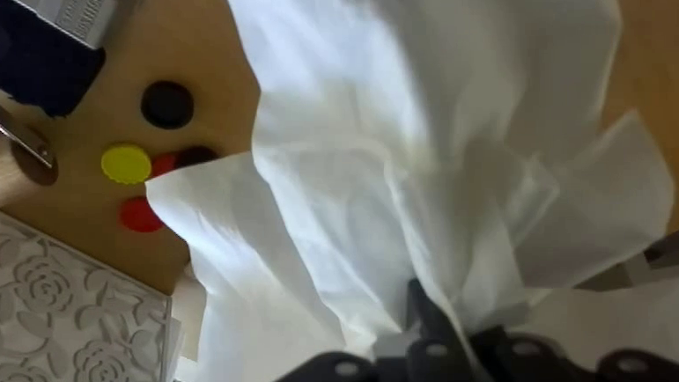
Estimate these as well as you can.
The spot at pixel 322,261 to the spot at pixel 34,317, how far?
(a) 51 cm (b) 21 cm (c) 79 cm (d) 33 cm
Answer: d
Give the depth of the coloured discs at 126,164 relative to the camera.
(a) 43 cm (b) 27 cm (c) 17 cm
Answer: a
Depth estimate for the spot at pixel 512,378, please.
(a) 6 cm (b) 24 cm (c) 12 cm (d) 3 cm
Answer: c
